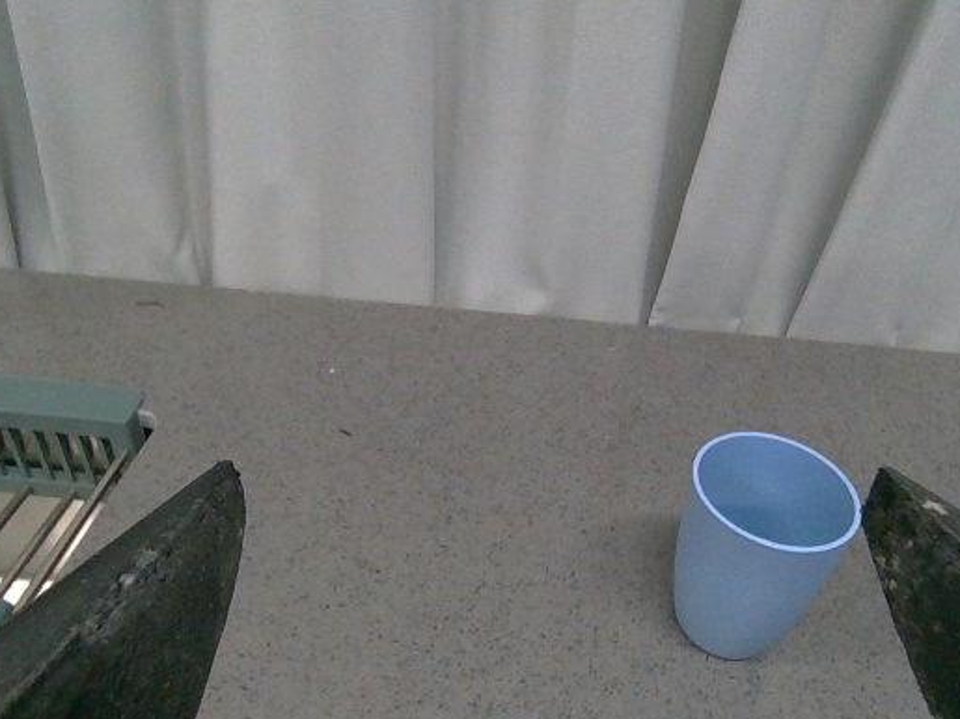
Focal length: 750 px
Prompt: Estimate depth: the cup. (in mm) Number only.
Response: 403

Prompt: Estimate the cup's real width, not how big it looks in the image. (in mm) Number only.
Response: 68

Prompt: What does the cup measure lengthwise, in mm? Number only.
Response: 119

